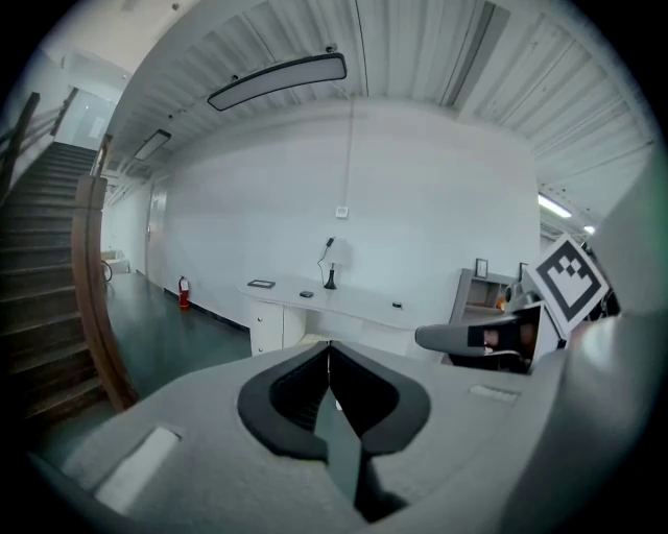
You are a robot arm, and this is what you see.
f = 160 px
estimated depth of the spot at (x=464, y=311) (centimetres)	104.7
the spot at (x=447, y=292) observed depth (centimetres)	112.6
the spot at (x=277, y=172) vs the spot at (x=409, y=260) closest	spot at (x=409, y=260)
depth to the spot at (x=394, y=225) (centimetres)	118.3
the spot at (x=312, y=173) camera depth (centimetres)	129.3
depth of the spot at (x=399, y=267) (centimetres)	119.8
